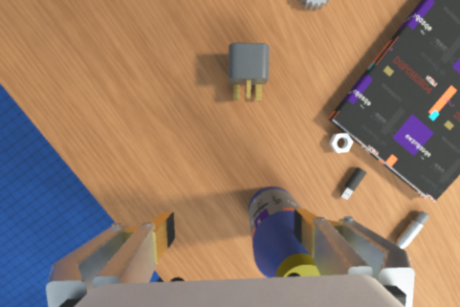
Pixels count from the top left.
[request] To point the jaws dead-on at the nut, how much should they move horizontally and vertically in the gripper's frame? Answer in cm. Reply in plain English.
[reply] The sideways and vertical offset from the gripper's axis to the nut is 12.2cm to the right and 5.3cm up.
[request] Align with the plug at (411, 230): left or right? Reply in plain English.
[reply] Compared with the jaws, the plug at (411, 230) is off to the right.
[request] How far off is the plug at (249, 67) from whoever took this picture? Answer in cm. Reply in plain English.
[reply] The depth at the plug at (249, 67) is 22.4cm.
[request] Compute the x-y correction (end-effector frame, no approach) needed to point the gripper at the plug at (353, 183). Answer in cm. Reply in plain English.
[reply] For a straight-on approach to the plug at (353, 183), shift the end effector 13.0cm to the right and 1.0cm up.
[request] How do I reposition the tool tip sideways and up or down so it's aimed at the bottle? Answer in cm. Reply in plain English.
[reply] To center the bottle on the tool axis, the gripper moves 2.9cm to the right and 1.1cm down.
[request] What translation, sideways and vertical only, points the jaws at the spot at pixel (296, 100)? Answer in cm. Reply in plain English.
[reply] The in-plane displacement between the gripper axis and the spot at pixel (296, 100) amounts to 6.7cm to the right and 9.7cm up.
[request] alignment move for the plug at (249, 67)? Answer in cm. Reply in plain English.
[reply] To face the plug at (249, 67) head-on, the hand should translate 1.4cm to the right and 12.0cm up.
